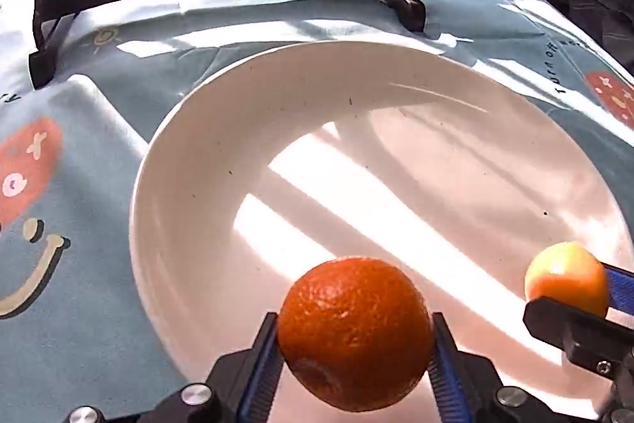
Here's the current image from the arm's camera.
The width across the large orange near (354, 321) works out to 41 mm.
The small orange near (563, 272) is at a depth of 132 mm.
